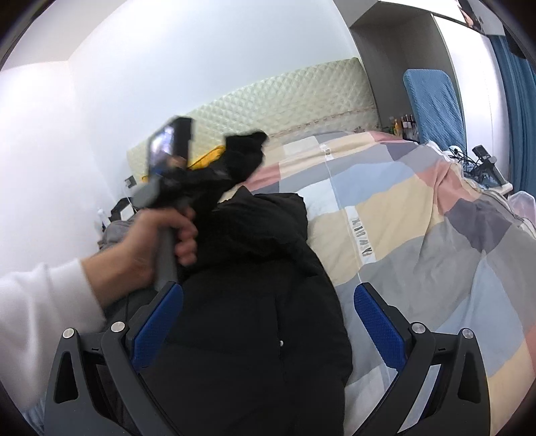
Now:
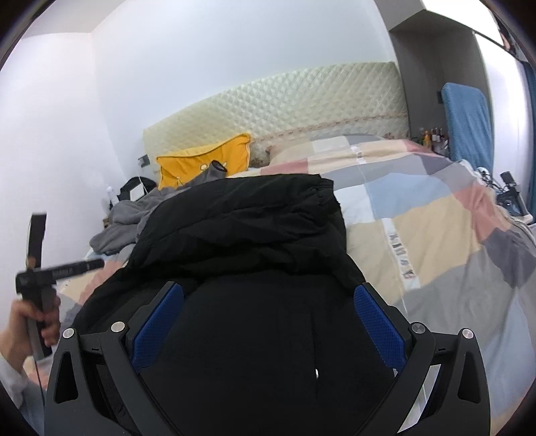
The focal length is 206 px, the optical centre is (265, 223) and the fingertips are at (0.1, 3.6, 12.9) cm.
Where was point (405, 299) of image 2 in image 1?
[360, 273]
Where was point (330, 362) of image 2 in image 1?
[294, 334]
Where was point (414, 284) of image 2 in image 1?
[369, 260]
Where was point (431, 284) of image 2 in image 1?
[386, 257]
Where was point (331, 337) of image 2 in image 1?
[292, 312]
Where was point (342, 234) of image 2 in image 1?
[300, 224]
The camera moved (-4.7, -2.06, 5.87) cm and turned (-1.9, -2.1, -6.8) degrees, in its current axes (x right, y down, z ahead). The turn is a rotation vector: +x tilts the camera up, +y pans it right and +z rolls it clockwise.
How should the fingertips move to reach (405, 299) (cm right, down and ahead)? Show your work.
Match in image 1: (360, 273)
Lens distortion: too large to triangulate
Estimated depth ≈ 22.1 cm
Right of the camera ≈ 19.2 cm
Down from the camera ≈ 10.5 cm
From the fingertips = (right, down, depth) - fingertips = (19.2, 10.5, 22.1) - (0.1, 3.6, 12.9) = (19.1, 6.9, 9.2) cm
Would the fingertips close on that exact spot? no
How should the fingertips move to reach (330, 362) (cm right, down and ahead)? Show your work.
Match in image 1: (294, 334)
Lens distortion: too large to triangulate
Estimated depth ≈ 17.8 cm
Right of the camera ≈ 7.1 cm
Down from the camera ≈ 15.1 cm
From the fingertips = (right, down, depth) - fingertips = (7.1, 15.1, 17.8) - (0.1, 3.6, 12.9) = (7.0, 11.5, 4.9) cm
Would the fingertips close on that exact spot? no
